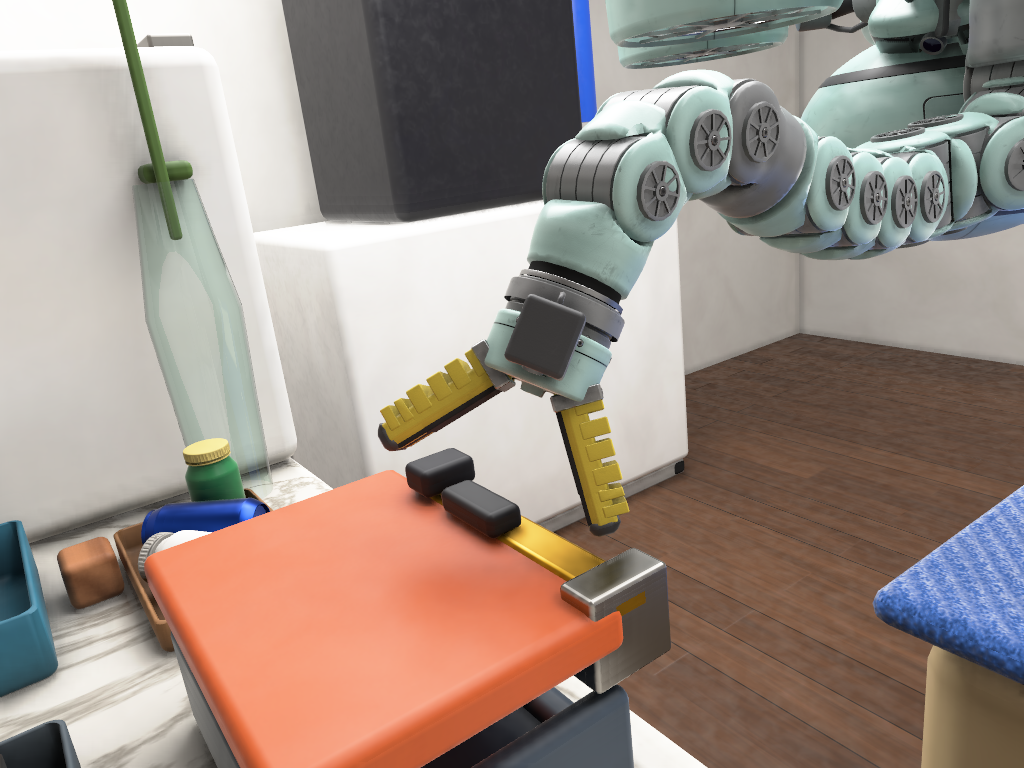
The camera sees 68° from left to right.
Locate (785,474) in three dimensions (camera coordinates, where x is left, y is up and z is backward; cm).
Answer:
(-101.8, -33.7, -283.5)

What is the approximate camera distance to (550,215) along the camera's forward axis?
1.373 ft

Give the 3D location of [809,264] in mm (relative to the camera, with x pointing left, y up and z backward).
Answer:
(-1736, 697, -4446)

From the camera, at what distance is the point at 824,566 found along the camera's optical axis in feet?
7.339

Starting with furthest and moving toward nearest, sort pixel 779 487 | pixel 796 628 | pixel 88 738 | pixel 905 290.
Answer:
pixel 905 290 → pixel 779 487 → pixel 796 628 → pixel 88 738

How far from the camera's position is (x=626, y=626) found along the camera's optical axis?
1.272ft

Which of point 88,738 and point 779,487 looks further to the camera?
point 779,487

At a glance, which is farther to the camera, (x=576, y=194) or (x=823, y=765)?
(x=823, y=765)

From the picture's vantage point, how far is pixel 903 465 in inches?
110.09

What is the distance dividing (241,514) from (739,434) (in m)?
2.806

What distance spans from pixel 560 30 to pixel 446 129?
0.506m

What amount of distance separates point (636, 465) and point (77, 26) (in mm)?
2258

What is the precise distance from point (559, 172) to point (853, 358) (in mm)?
4027

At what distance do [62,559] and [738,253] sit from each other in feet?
12.931

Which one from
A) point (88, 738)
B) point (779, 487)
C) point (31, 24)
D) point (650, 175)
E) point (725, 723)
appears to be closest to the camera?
point (650, 175)

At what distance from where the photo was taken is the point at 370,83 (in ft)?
6.697

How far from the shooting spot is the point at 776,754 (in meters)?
1.600

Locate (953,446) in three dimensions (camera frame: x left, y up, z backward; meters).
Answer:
(-1.680, -0.238, -2.900)

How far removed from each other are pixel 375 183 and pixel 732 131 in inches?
73.13

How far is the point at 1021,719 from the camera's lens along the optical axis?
0.820 m

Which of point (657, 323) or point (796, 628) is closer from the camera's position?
point (796, 628)

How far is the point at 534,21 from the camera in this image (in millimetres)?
2232

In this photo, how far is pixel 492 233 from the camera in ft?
7.287
